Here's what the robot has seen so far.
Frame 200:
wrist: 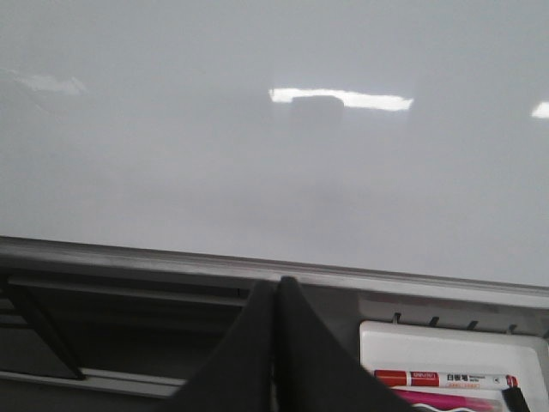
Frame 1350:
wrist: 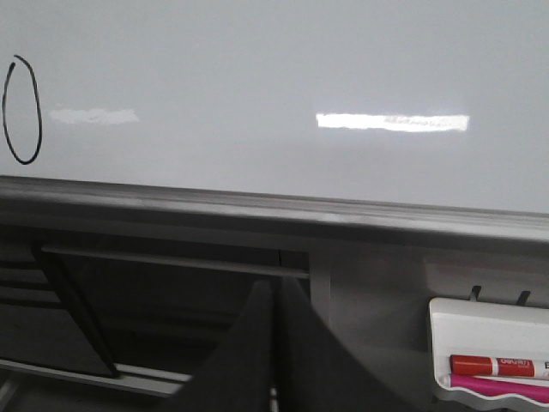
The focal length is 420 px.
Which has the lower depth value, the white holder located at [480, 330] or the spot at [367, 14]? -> spot at [367, 14]
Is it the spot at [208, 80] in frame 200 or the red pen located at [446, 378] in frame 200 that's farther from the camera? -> red pen located at [446, 378] in frame 200
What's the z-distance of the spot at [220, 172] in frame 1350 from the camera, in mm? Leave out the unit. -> 313
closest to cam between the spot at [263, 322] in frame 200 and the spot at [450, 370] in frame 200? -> spot at [263, 322] in frame 200
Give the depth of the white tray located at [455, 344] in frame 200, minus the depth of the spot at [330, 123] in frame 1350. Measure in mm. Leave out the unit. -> 168
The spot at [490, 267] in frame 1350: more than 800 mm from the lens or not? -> no
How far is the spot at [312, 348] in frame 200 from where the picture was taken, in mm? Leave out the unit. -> 79
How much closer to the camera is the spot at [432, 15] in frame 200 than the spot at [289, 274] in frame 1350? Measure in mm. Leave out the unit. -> 116
